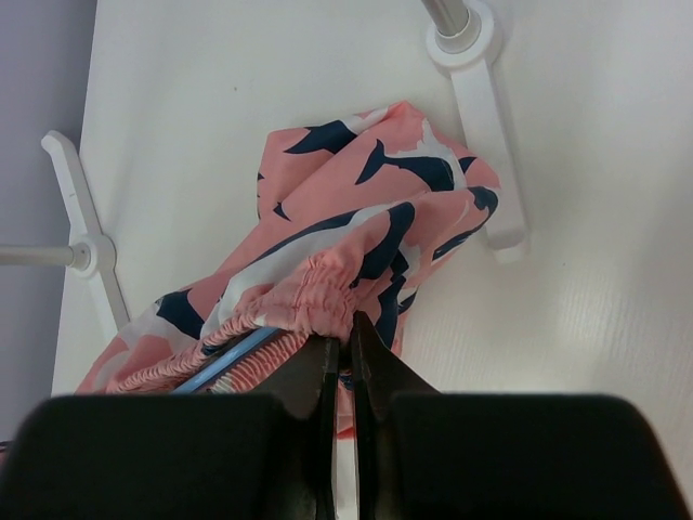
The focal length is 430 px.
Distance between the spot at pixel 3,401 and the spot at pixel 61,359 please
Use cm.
It's about 10 centimetres.
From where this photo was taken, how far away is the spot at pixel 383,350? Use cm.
It's roughly 10 centimetres from the lens.
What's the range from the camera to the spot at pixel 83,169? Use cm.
That's 58 centimetres.
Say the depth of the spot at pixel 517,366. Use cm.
Somewhere near 34 centimetres.
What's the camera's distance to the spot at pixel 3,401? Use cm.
Depth: 60 centimetres.
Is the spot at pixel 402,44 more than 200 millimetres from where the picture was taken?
yes
